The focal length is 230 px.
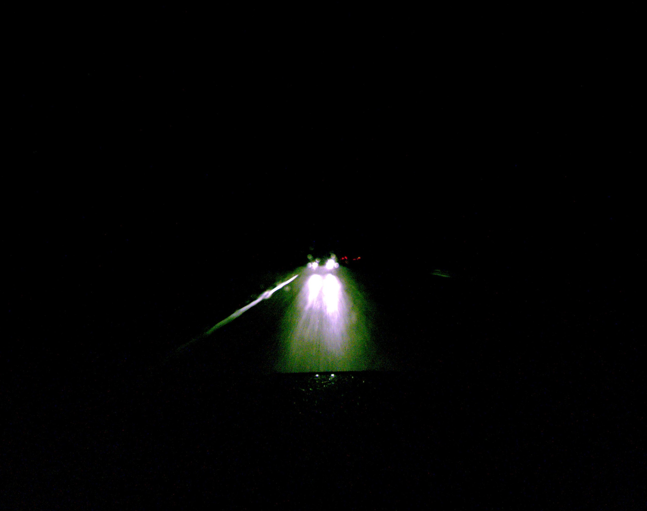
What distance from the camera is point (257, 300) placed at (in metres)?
8.51

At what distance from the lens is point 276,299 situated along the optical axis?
917cm

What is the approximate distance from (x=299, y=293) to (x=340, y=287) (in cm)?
262

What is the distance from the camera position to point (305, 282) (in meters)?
14.7

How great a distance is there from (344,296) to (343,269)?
60.6 feet

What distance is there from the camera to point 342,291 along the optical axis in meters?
10.8

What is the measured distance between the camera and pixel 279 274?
1824 centimetres

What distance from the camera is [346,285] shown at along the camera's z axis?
12692 mm

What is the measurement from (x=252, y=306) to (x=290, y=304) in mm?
1336

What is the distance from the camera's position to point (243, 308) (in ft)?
23.2

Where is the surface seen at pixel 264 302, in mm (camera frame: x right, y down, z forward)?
(-2298, 1708, 8680)

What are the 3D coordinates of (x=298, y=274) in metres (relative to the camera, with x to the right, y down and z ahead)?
(-2.33, 1.44, 20.28)

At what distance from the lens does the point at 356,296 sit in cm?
932

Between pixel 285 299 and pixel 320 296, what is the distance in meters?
1.46

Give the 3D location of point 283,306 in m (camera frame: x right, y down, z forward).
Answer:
(-1.42, 1.68, 7.85)

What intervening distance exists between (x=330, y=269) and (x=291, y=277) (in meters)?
8.32

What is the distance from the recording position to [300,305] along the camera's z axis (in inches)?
313
